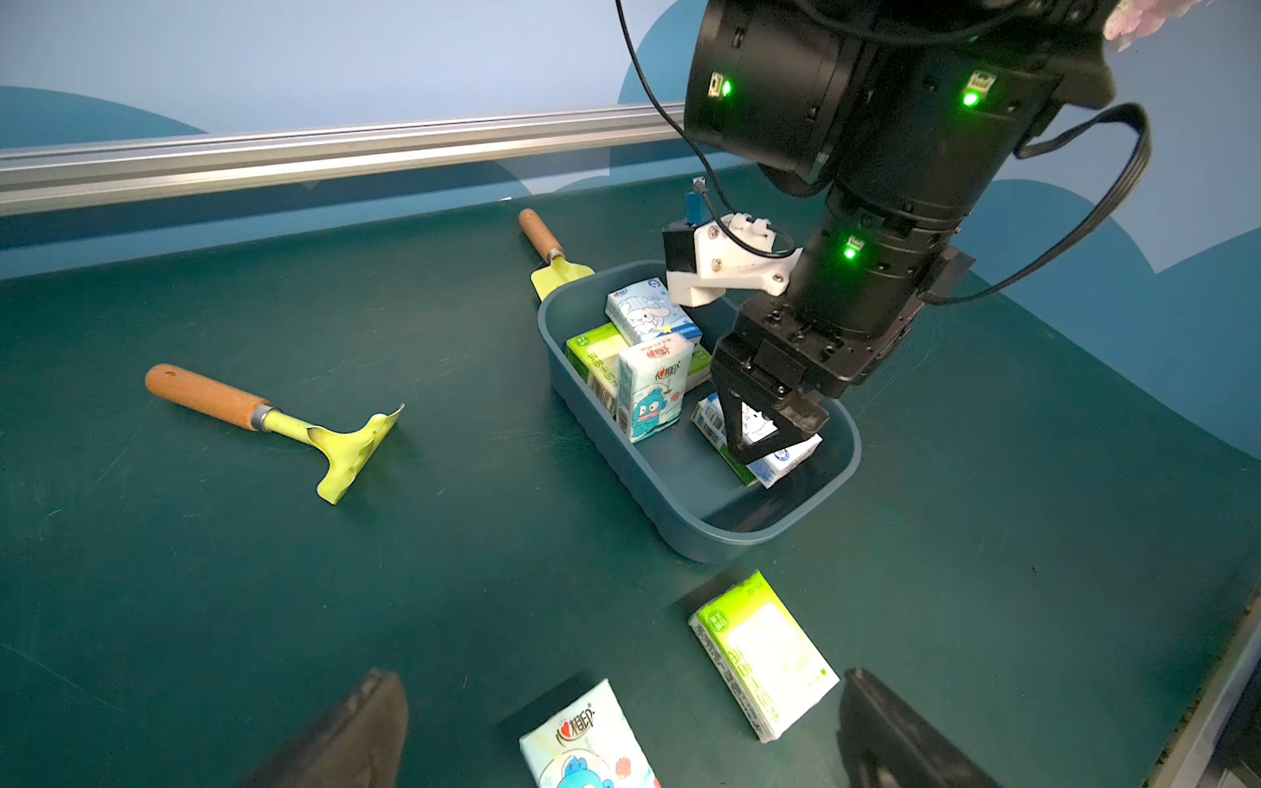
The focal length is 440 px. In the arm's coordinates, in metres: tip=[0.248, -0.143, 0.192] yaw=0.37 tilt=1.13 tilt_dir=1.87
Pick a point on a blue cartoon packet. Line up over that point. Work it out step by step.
Blue cartoon packet: pixel (651, 392)
Spot straight below the gripper: (580, 737)
Error right in the picture: about 0.039 m
Error up in the picture: about 0.191 m
Picture right, in the arm's axes = (cos(yaw), sin(yaw)) = (cos(0.37), sin(0.37)) = (0.932, 0.362)
Picture up, in the arm's axes = (-sin(yaw), cos(yaw)) = (-0.362, 0.932)
Move = error right * picture right + error up * picture up = 0.039 * (0.932, 0.362) + 0.191 * (-0.362, 0.932) = (-0.033, 0.192) m
Target = tip + move = (0.248, -0.143) + (-0.033, 0.192) = (0.215, 0.049) m
Distance to move = sqrt((-0.033)^2 + 0.192^2) = 0.195 m
Lined up before moving (within 0.02 m)? 0.195 >= 0.02, so no
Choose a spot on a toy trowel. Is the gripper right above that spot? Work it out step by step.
Toy trowel: pixel (550, 264)
Spot straight below the gripper: (580, 737)
Error right in the picture: about -0.050 m
Error up in the picture: about 0.366 m
Picture right, in the arm's axes = (cos(yaw), sin(yaw)) = (cos(0.37), sin(0.37)) = (0.932, 0.362)
Picture up, in the arm's axes = (-sin(yaw), cos(yaw)) = (-0.362, 0.932)
Move = error right * picture right + error up * picture up = -0.050 * (0.932, 0.362) + 0.366 * (-0.362, 0.932) = (-0.179, 0.323) m
Target = tip + move = (0.248, -0.143) + (-0.179, 0.323) = (0.069, 0.180) m
Distance to move = sqrt((-0.179)^2 + 0.323^2) = 0.369 m
Lined up (within 0.02 m)? 0.369 >= 0.02, so no
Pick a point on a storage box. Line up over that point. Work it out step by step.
Storage box: pixel (710, 540)
Spot straight below the gripper: (580, 737)
Error right in the picture: about 0.071 m
Error up in the picture: about 0.090 m
Picture right, in the arm's axes = (cos(yaw), sin(yaw)) = (cos(0.37), sin(0.37)) = (0.932, 0.362)
Picture up, in the arm's axes = (-sin(yaw), cos(yaw)) = (-0.362, 0.932)
Move = error right * picture right + error up * picture up = 0.071 * (0.932, 0.362) + 0.090 * (-0.362, 0.932) = (0.034, 0.110) m
Target = tip + move = (0.248, -0.143) + (0.034, 0.110) = (0.282, -0.033) m
Distance to move = sqrt(0.034^2 + 0.110^2) = 0.115 m
Lined up before moving (within 0.02 m)? 0.115 >= 0.02, so no
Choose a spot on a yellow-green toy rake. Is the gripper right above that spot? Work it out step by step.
Yellow-green toy rake: pixel (274, 421)
Spot straight below the gripper: (580, 737)
Error right in the picture: about -0.215 m
Error up in the picture: about 0.166 m
Picture right, in the arm's axes = (cos(yaw), sin(yaw)) = (cos(0.37), sin(0.37)) = (0.932, 0.362)
Picture up, in the arm's axes = (-sin(yaw), cos(yaw)) = (-0.362, 0.932)
Move = error right * picture right + error up * picture up = -0.215 * (0.932, 0.362) + 0.166 * (-0.362, 0.932) = (-0.260, 0.077) m
Target = tip + move = (0.248, -0.143) + (-0.260, 0.077) = (-0.012, -0.066) m
Distance to move = sqrt((-0.260)^2 + 0.077^2) = 0.271 m
Lined up (within 0.02 m)? 0.271 >= 0.02, so no
